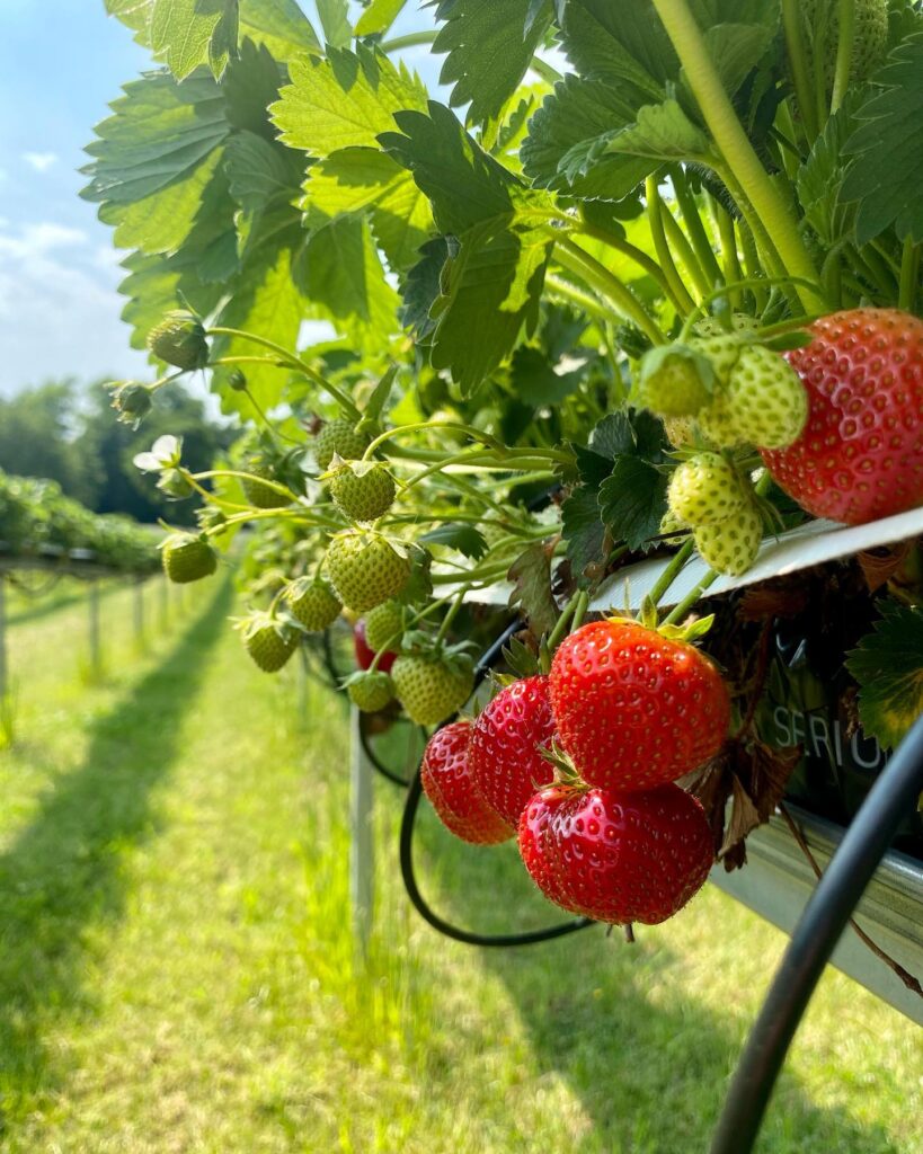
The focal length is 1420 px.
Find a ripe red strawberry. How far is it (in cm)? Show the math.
Position in the image: (618, 850)
Opposite edges: (521, 840), (712, 861)
Size in the image = sqrt((712 - 521)^2 + (861 - 840)^2) = 192 px
Physical size ≈ 5.0 cm
Distance = focal length * physical size / size in the image = 1420 * 5.0 / 192 = 37.0 cm
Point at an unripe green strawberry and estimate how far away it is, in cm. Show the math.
Position in the image: (757, 402)
Opposite edges: (715, 441), (793, 371)
Size in the image = sqrt((793 - 715)^2 + (441 - 371)^2) = 105 px
Physical size ≈ 2.2 cm
Distance = focal length * physical size / size in the image = 1420 * 2.2 / 105 = 29.8 cm
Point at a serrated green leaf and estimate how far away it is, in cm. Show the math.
Position in the image: (488, 299)
Opposite edges: (455, 380), (516, 234)
Size in the image = sqrt((516 - 455)^2 + (380 - 234)^2) = 158 px
Physical size ≈ 4.7 cm
Distance = focal length * physical size / size in the image = 1420 * 4.7 / 158 = 42.2 cm
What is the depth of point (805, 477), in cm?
31.0
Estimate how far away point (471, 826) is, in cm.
46.5
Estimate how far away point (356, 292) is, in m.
0.568
